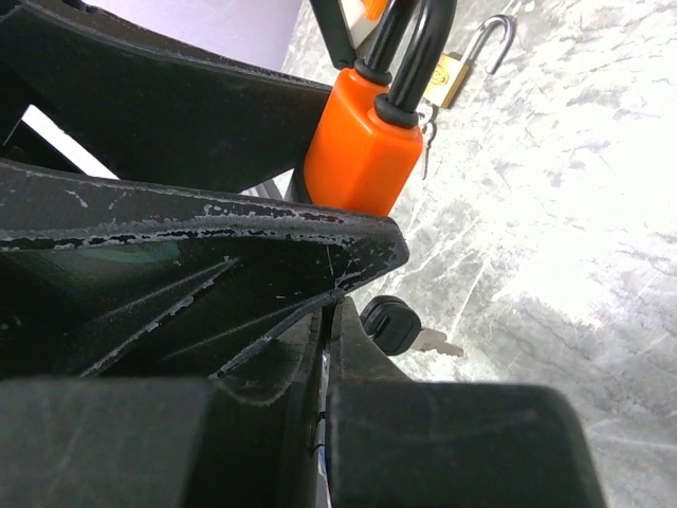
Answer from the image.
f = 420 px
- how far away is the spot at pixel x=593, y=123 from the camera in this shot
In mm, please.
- 197 mm
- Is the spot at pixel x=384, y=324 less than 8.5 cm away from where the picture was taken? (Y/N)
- N
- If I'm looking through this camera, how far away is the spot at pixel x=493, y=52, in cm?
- 26.4 cm
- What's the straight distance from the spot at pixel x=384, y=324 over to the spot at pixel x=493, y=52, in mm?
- 203 mm
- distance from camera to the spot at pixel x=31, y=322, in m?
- 0.082 m
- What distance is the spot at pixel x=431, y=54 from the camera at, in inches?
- 3.2 in
